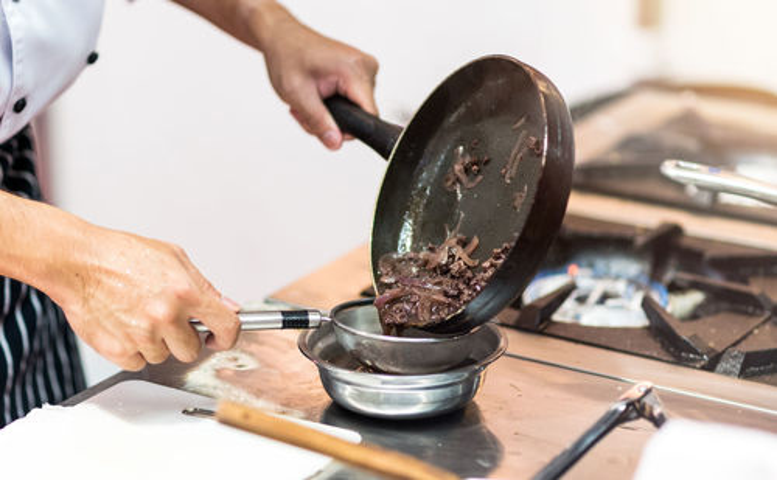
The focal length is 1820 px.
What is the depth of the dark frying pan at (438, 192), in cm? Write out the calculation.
Endpoints: (437, 85), (499, 312)
Actual span ≈ 16.2 cm
Span in the image = √((499 - 437)² + (312 - 85)²) = 235 px
Distance = focal length × actual span / span in the image = 1820 × 16.2 / 235 = 125.5 cm
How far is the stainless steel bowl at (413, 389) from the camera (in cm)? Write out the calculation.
Endpoints: (299, 350), (505, 350)
Actual span ≈ 13.3 cm
Span in the image = 505 - 299 = 206 px
Distance = focal length × actual span / span in the image = 1820 × 13.3 / 206 = 117.5 cm
